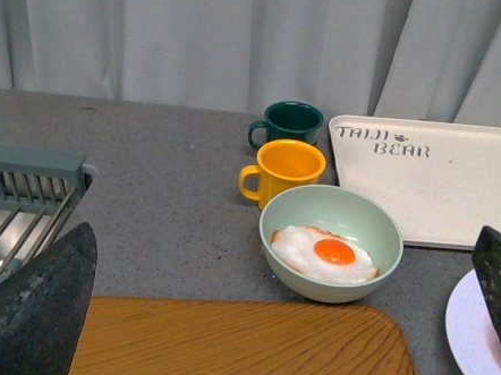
(1) Relative to the hand, does the wooden board seen at (x=153, y=359) fall on the left or right?
a: left
b: right
Solution: a
(2) Looking through the gripper camera, what's the vertical distance between the gripper's aim line and the wooden board seen at (x=153, y=359)?
a: 25 cm down
b: 25 cm up
Solution: a
(3) Move the jaws to point at the fried egg: how far each way?
a: 6 cm left; 23 cm up
b: 6 cm right; 23 cm up
c: 6 cm left; 23 cm down
d: 6 cm right; 23 cm down
Solution: d
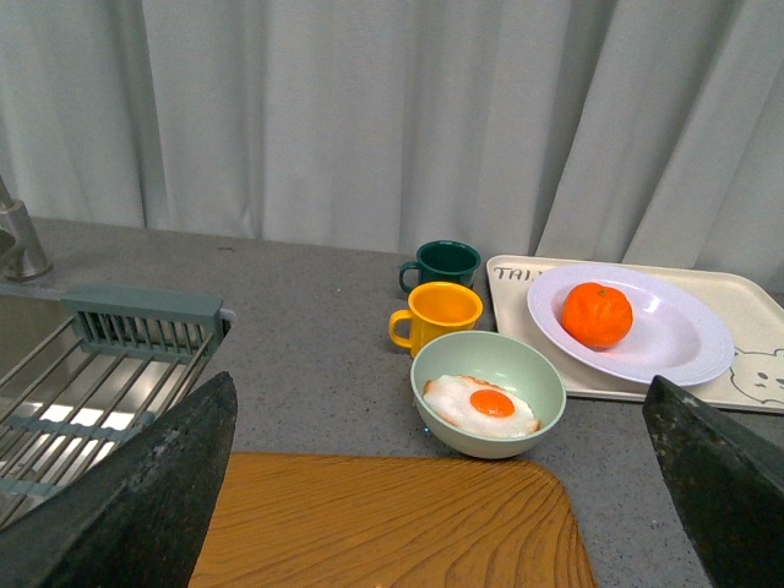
(4) Relative to the hand, does the pale green bowl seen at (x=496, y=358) fall on the left or right?
a: left
b: right
Solution: b
(5) Looking through the gripper camera, what's the vertical distance between the gripper's aim line and the fried egg?
a: 23 cm down
b: 23 cm up
Solution: a
(6) Move the jaws to point at the wooden board seen at (x=298, y=520): how far each way?
a: 8 cm left; 25 cm up
b: 8 cm right; 25 cm down
c: 8 cm left; 25 cm down
d: 8 cm right; 25 cm up
Solution: c
